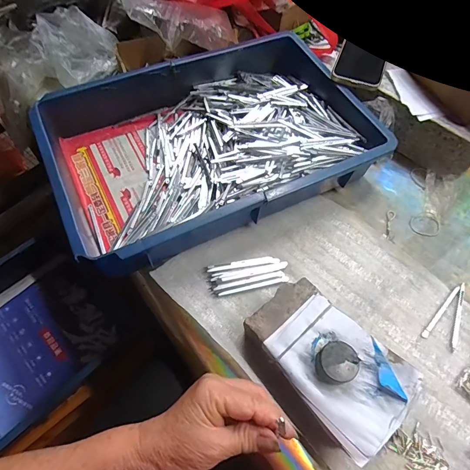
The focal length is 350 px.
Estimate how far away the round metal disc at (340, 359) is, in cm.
34.3
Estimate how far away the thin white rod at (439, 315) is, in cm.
42.8
